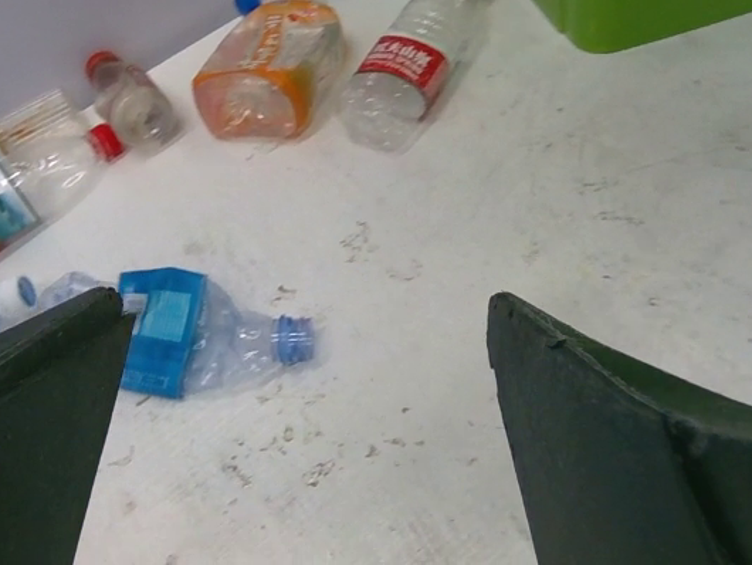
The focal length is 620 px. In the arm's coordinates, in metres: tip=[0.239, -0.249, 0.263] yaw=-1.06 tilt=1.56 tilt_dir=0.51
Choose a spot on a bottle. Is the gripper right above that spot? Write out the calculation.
Bottle: at (405, 68)
Where the gripper would land: (412, 537)
Gap right in the picture ≈ 0.027 m
Gap up in the picture ≈ 0.338 m
Picture right, in the arm's axes = (cos(yaw), sin(yaw)) = (cos(-1.06), sin(-1.06)) = (0.489, -0.872)
Picture up, in the arm's axes = (-sin(yaw), cos(yaw)) = (0.872, 0.489)
Move = gap right × picture right + gap up × picture up = 0.027 × (0.489, -0.872) + 0.338 × (0.872, 0.489) = (0.308, 0.142) m
New position = tip + move = (0.239, -0.249) + (0.308, 0.142) = (0.547, -0.107) m
Length of the move = √(0.308² + 0.142²) = 0.339 m
Lined up (within 0.02 m)? 0.339 ≥ 0.02, so no
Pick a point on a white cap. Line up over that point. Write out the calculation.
White cap: at (12, 291)
Where the gripper would land: (412, 537)
Gap right in the picture ≈ -0.289 m
Gap up in the picture ≈ 0.176 m
Picture right, in the arm's axes = (cos(yaw), sin(yaw)) = (cos(-1.06), sin(-1.06)) = (0.489, -0.872)
Picture up, in the arm's axes = (-sin(yaw), cos(yaw)) = (0.872, 0.489)
Move = gap right × picture right + gap up × picture up = -0.289 × (0.489, -0.872) + 0.176 × (0.872, 0.489) = (0.012, 0.338) m
New position = tip + move = (0.239, -0.249) + (0.012, 0.338) = (0.251, 0.089) m
Length of the move = √(0.012² + 0.338²) = 0.338 m
Lined up already (within 0.02 m)? 0.338 ≥ 0.02, so no
